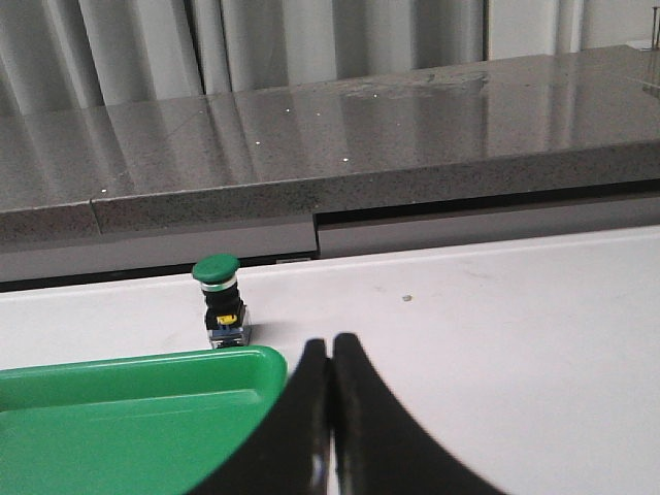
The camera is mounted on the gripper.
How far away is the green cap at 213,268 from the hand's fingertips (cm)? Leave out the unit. 30.3
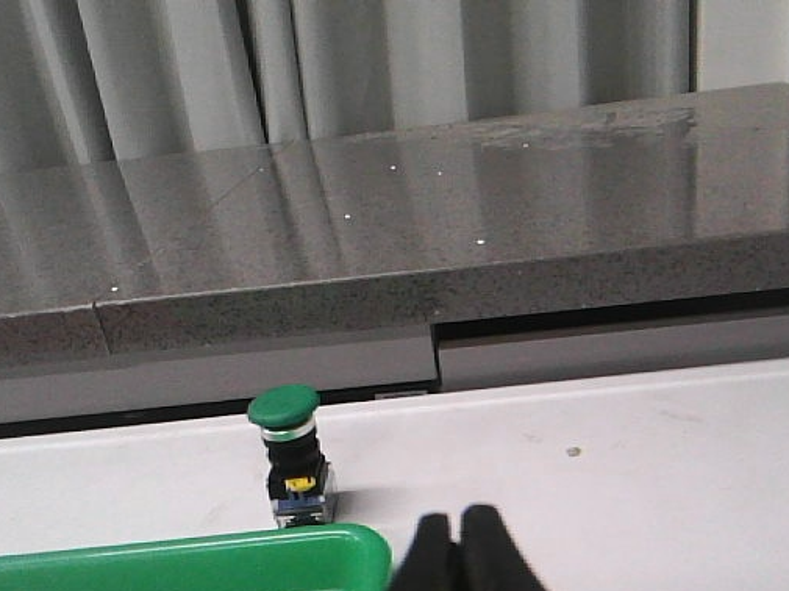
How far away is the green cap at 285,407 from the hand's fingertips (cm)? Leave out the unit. 29.9
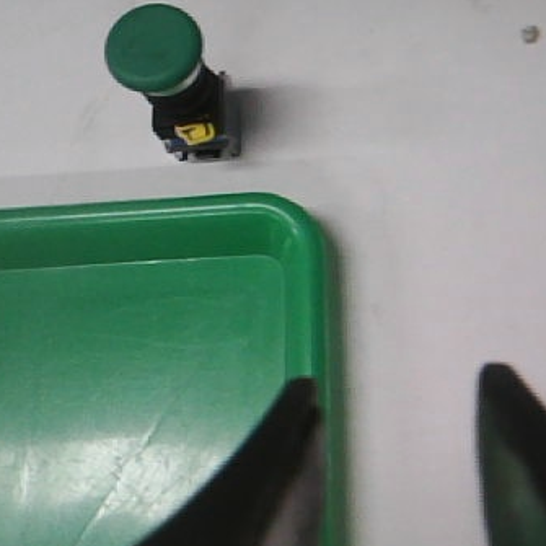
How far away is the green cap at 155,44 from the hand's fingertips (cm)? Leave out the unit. 23.6
